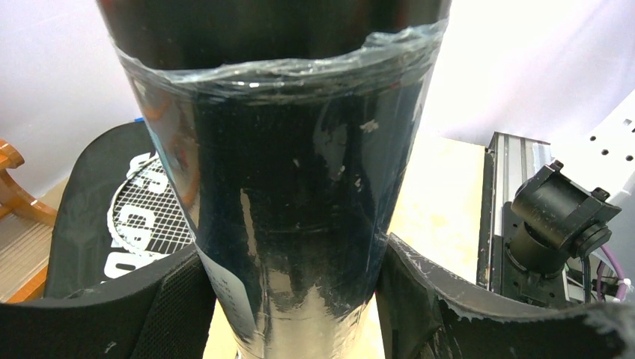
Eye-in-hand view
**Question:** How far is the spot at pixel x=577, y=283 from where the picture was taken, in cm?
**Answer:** ~40.5 cm

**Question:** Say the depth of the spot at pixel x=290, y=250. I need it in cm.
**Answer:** ~7.4 cm

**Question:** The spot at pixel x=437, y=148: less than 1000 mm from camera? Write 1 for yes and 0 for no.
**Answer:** 1

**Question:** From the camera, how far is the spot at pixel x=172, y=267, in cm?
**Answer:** ~9.6 cm

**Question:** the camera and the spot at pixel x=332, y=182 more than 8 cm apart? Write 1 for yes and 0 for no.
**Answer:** 0

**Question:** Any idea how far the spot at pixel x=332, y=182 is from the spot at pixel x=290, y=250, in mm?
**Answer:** ~21 mm

